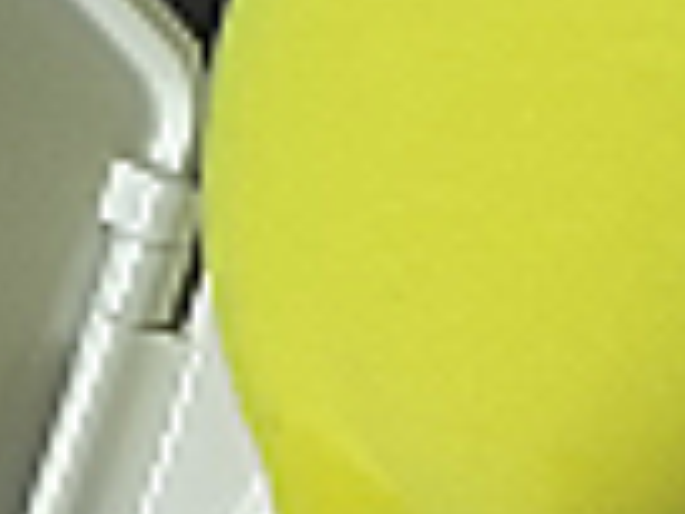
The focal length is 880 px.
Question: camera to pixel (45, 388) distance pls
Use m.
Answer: 0.269 metres

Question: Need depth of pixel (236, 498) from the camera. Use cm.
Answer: 24.8 centimetres

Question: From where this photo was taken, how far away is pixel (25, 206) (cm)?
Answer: 25.3 centimetres

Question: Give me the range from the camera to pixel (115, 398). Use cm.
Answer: 26.2 centimetres

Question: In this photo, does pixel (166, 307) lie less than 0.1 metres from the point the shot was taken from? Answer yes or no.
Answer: no

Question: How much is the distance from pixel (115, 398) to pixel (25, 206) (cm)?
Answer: 6.1 centimetres

